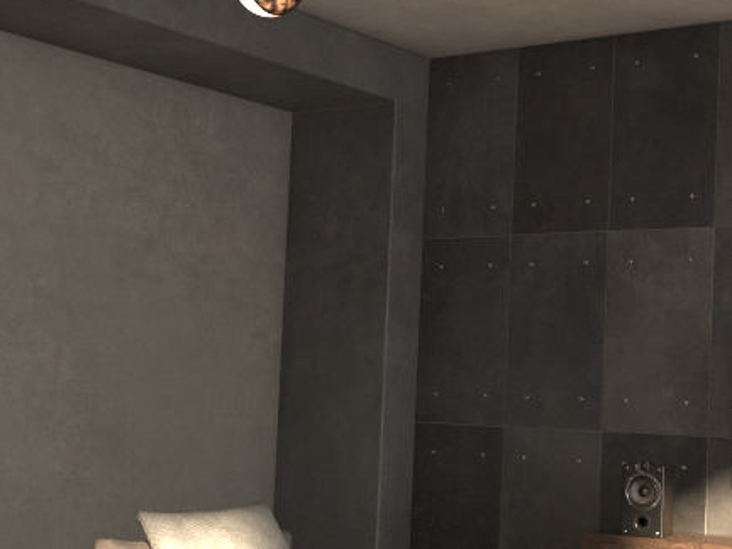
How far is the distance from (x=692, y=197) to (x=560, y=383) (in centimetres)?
118

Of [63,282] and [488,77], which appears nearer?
[63,282]

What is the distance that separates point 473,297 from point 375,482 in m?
1.13

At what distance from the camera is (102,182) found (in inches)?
294

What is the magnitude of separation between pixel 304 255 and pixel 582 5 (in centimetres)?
221

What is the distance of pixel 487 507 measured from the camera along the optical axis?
7894 mm

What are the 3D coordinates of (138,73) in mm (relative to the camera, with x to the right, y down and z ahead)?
(-1157, -1019, 7675)

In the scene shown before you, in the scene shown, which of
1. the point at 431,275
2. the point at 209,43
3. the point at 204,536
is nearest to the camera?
the point at 204,536

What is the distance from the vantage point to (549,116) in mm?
7897

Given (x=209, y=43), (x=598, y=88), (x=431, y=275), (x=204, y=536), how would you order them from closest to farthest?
(x=204, y=536)
(x=209, y=43)
(x=598, y=88)
(x=431, y=275)

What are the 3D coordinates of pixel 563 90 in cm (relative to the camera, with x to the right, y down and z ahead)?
(104, -96, 786)

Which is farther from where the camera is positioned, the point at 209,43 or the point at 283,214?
the point at 283,214

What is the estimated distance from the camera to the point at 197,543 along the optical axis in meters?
4.28

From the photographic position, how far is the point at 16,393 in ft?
23.0

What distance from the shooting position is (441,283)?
8223mm

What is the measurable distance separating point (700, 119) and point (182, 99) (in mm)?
2678

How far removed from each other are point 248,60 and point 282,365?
1.93 metres

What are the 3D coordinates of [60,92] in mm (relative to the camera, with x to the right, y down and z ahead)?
(-1469, -874, 7267)

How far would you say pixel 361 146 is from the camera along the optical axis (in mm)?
8275

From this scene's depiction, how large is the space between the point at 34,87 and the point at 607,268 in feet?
9.70

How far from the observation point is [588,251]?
767cm

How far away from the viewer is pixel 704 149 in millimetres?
7328

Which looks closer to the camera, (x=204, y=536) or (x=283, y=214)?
(x=204, y=536)
